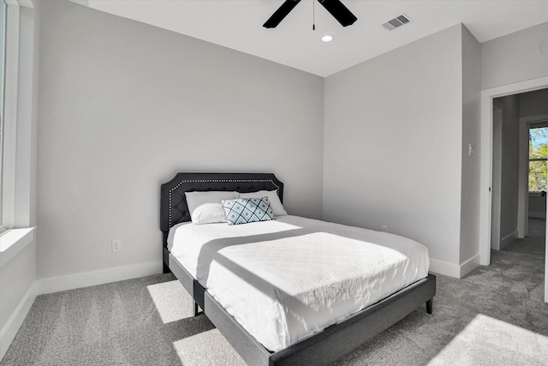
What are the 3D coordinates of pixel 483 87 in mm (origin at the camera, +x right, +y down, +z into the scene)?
(2583, -1172, 3422)

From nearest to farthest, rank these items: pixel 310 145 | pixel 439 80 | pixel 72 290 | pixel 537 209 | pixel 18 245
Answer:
pixel 18 245 → pixel 72 290 → pixel 439 80 → pixel 310 145 → pixel 537 209

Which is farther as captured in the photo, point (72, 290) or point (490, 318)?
point (72, 290)

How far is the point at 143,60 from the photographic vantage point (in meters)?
2.98

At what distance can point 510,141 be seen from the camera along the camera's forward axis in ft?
15.5

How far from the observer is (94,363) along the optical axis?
1604mm

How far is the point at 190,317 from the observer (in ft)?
6.97

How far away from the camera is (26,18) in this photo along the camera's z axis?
223 centimetres

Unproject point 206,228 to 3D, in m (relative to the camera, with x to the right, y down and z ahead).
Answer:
(-0.65, 0.44, 2.68)

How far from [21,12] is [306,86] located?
3.33 meters

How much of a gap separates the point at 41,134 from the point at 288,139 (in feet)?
9.41

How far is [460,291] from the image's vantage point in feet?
8.78

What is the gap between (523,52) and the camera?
3.10 m

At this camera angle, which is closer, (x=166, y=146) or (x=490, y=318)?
(x=490, y=318)

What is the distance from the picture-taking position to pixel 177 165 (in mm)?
3203

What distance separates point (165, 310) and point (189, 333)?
1.40ft

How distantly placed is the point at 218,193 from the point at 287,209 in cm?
133

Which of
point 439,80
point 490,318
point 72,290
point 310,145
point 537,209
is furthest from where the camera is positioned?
point 537,209

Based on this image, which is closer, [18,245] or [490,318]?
[18,245]

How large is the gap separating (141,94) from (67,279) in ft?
6.42

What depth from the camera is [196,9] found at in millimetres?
2734

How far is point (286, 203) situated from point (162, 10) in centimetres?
280

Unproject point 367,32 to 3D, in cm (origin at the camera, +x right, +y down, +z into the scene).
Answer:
(106, -171, 315)
